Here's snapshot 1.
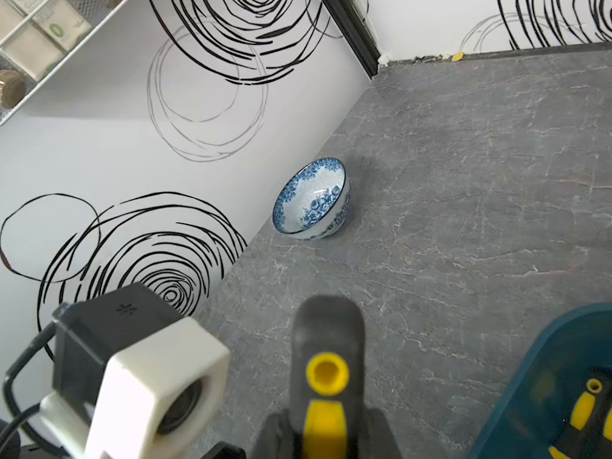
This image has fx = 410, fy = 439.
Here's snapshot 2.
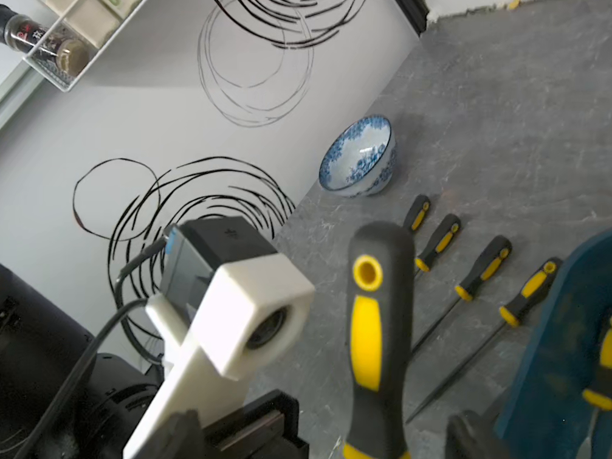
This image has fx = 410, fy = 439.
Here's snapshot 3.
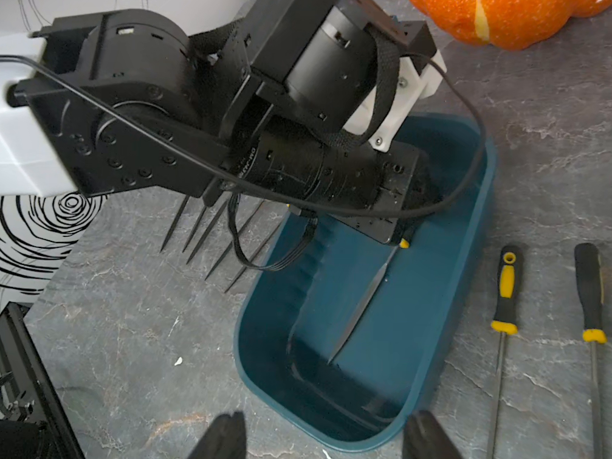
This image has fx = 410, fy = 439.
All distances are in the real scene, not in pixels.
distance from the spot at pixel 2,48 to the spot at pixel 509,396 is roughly 0.341 metres
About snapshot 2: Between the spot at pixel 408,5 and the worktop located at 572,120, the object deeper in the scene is the spot at pixel 408,5.
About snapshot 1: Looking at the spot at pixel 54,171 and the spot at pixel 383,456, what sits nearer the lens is the spot at pixel 383,456.
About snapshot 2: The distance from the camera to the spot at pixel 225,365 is 0.127 metres.
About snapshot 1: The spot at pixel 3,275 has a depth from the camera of 0.564 metres.
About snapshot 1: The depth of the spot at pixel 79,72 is 0.547 metres.
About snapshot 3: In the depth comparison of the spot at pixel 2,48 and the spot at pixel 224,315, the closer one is the spot at pixel 2,48.
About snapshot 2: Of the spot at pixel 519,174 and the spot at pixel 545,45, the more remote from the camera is the spot at pixel 545,45.
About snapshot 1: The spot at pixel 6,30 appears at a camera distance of 0.416 metres.
